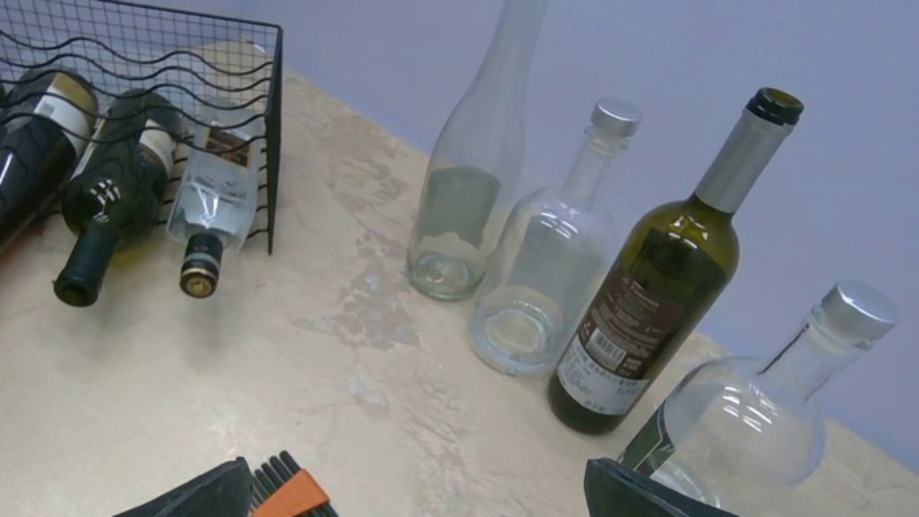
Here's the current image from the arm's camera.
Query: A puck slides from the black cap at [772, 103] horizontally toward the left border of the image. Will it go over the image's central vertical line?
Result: yes
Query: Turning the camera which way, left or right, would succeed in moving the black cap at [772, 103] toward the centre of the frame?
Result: right
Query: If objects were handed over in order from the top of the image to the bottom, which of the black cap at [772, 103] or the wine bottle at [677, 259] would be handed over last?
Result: the wine bottle
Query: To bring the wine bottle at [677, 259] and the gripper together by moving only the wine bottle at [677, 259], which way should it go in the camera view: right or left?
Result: left
